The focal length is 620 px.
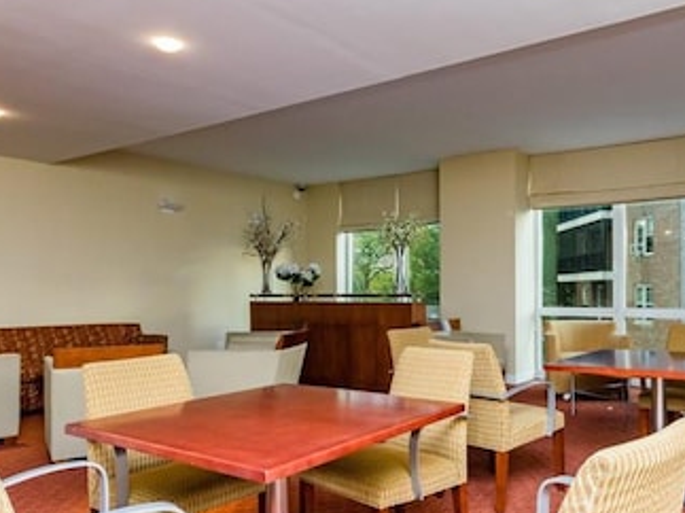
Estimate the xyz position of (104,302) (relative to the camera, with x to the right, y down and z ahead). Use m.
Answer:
(-2.63, 0.53, 7.36)

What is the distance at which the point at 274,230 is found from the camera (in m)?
8.89

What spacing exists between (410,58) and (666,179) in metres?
3.75

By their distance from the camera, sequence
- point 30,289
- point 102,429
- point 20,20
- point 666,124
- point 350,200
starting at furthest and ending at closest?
point 350,200, point 30,289, point 666,124, point 20,20, point 102,429

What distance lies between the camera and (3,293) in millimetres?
6638

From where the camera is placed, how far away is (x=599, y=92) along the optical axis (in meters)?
4.72

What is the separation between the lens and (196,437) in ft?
6.32

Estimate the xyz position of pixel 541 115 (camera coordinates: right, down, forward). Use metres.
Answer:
(1.78, -1.24, 5.41)

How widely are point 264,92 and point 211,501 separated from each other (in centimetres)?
280

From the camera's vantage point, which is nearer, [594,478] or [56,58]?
[594,478]

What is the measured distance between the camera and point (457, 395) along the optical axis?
256 cm

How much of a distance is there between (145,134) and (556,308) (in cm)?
469

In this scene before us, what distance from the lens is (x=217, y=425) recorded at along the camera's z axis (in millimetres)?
2098

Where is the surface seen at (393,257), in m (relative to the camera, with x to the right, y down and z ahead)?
(0.64, 0.02, 7.37)

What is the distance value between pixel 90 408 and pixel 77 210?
5.30 meters

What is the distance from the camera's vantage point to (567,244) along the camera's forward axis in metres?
7.07

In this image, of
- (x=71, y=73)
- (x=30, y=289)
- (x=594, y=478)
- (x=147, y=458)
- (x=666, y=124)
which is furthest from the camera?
(x=30, y=289)

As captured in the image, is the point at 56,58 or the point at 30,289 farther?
the point at 30,289

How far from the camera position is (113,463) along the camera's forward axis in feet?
7.62

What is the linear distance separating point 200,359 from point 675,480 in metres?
3.42

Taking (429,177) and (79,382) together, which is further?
(429,177)

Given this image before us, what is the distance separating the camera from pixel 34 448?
4.80 m

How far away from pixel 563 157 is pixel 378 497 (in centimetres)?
540
